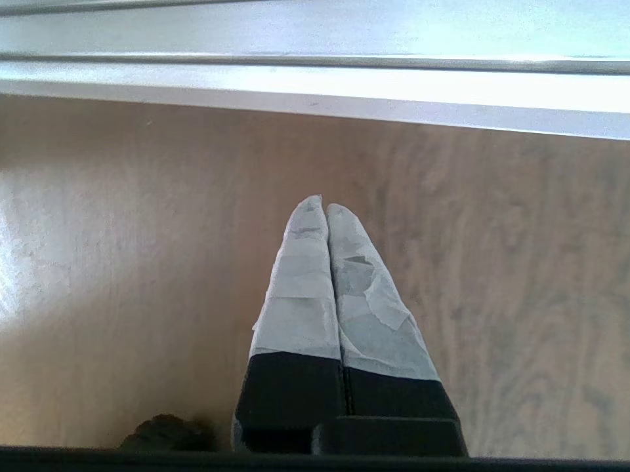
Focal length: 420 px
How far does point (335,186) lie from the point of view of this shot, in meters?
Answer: 0.373 m
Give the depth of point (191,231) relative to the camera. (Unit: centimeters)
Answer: 45.0 cm
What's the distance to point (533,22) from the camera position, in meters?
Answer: 0.232 m
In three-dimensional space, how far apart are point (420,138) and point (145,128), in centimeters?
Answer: 28.6 cm
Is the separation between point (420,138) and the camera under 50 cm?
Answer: yes
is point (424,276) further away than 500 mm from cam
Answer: no
